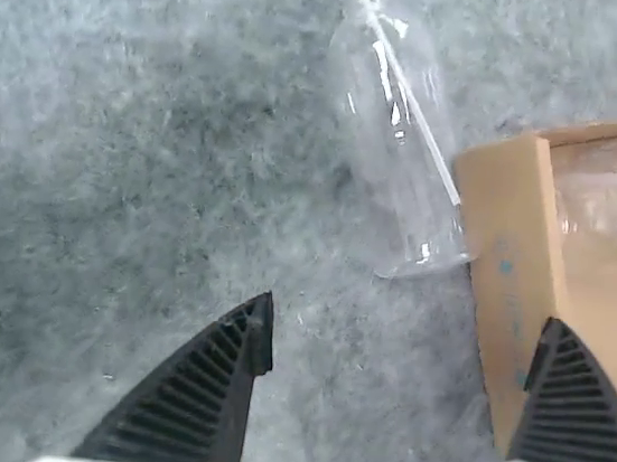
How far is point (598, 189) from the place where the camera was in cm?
23.8

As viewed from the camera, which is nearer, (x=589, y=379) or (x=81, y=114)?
(x=589, y=379)

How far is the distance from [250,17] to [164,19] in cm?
3.3

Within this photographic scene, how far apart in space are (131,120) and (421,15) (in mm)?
131

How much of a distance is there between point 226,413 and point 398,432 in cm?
14.0

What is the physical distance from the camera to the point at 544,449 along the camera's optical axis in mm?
82

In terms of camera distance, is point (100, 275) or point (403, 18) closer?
point (100, 275)

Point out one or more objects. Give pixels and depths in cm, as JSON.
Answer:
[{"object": "box", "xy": [508, 254], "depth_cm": 18.9}, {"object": "carpet", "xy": [127, 131], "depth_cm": 19.1}]

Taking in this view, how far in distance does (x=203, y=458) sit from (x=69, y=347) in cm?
12.1

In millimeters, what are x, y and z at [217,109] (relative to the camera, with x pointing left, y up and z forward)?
(35, 48, 199)

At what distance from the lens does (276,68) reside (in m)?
0.205

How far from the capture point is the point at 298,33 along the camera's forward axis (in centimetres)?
20.8

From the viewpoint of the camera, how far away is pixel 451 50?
0.225 metres

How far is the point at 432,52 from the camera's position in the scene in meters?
0.222

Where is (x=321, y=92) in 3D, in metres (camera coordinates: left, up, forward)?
(-0.006, 0.058, 0.209)

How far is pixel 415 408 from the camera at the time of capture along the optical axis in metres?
0.215

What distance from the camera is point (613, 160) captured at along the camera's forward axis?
0.241 m
